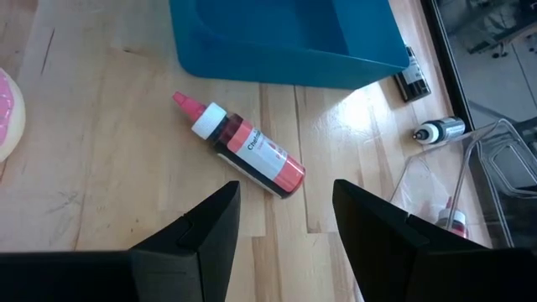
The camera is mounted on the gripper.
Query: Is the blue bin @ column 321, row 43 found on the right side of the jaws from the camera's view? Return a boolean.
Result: true
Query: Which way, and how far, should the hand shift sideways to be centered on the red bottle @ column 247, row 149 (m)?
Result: 0.026 m to the left
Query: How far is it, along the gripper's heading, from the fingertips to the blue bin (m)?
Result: 0.275 m
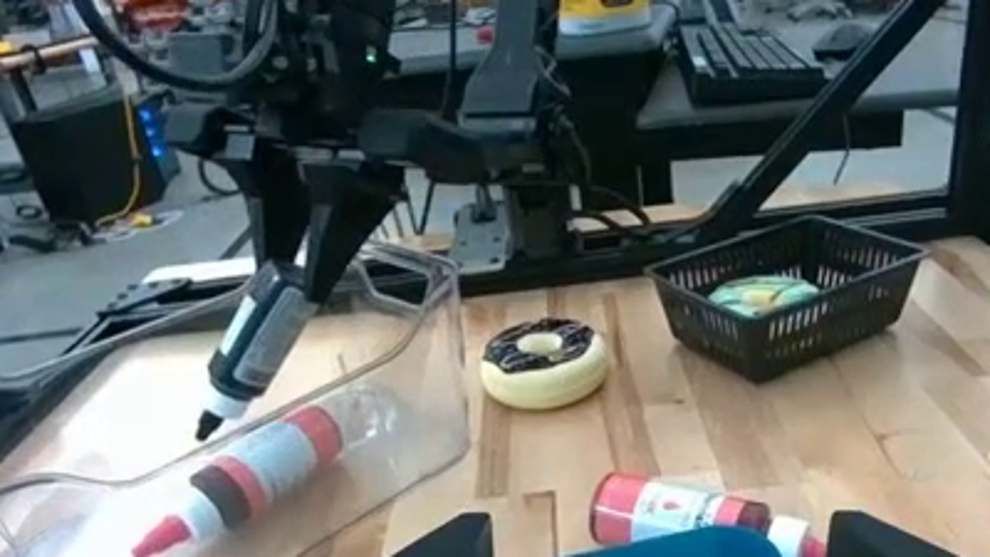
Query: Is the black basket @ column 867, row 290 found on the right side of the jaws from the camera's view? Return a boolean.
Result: true
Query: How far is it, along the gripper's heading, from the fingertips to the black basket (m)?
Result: 0.404 m
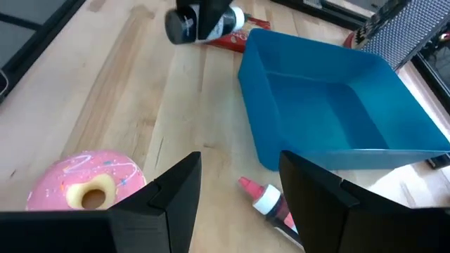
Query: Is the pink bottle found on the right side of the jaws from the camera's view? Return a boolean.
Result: true
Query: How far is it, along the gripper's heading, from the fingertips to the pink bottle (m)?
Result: 0.077 m
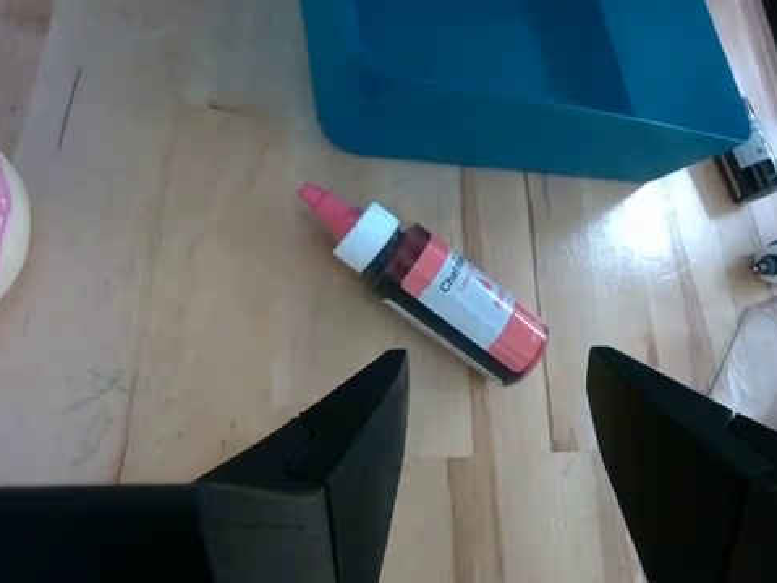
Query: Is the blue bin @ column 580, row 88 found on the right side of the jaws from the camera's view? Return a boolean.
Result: true
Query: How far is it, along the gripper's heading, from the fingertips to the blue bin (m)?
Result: 0.281 m
